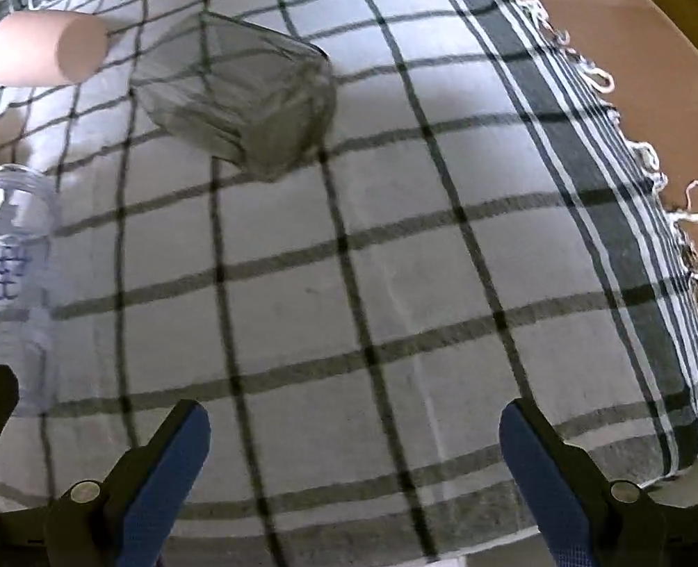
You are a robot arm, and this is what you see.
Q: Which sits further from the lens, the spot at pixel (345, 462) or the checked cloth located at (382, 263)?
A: The checked cloth located at (382, 263)
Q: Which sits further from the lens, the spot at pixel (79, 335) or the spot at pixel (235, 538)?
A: The spot at pixel (79, 335)
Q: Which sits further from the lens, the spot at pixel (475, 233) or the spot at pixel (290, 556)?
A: The spot at pixel (475, 233)
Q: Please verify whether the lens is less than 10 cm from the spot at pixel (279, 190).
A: No
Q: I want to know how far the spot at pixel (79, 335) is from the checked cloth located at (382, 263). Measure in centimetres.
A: 15.9 cm
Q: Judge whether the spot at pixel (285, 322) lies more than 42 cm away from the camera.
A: No
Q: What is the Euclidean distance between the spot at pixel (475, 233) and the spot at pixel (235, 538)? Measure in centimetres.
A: 17.2 cm
